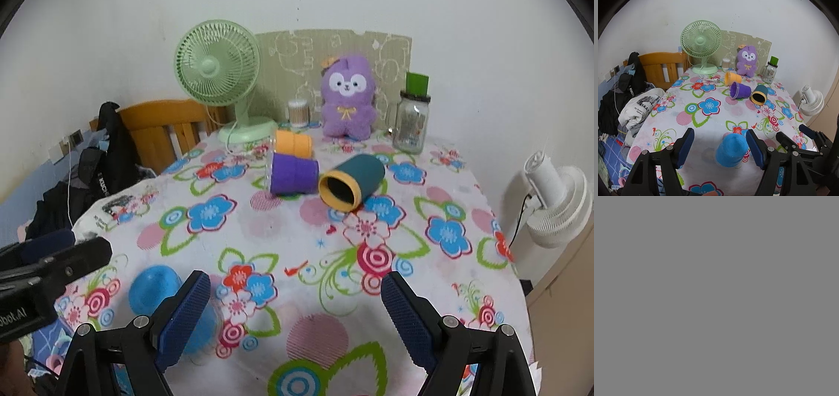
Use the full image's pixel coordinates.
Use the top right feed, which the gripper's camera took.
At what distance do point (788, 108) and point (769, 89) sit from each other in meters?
0.17

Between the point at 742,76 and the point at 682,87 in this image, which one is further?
the point at 742,76

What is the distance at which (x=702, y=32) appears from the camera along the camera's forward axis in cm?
34.2

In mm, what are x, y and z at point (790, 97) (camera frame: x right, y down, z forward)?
(465, -49, 476)

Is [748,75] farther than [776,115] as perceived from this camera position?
Yes

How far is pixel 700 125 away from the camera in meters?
0.28

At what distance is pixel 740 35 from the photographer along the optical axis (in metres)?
0.49

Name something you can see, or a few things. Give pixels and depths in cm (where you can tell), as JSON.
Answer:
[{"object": "green lid", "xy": [774, 60], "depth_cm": 45.4}, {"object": "white fan", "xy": [812, 101]}, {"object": "orange cup", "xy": [732, 77], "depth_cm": 42.1}, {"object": "teal cup", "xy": [759, 95]}, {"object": "green fan", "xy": [702, 45], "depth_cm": 38.6}, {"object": "purple cup", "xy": [739, 90], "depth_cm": 34.6}]

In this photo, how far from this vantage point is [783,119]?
1.076ft

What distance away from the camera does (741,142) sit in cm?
16.6

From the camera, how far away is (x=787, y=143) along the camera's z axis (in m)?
0.11

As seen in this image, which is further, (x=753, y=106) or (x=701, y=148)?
(x=753, y=106)

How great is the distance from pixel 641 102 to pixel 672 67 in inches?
15.80

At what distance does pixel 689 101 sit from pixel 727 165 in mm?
268

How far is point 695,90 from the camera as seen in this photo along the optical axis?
412 mm

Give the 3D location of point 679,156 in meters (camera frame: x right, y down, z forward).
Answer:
(-0.035, 0.045, 0.067)

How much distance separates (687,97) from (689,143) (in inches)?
11.76

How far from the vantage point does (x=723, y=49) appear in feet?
1.88
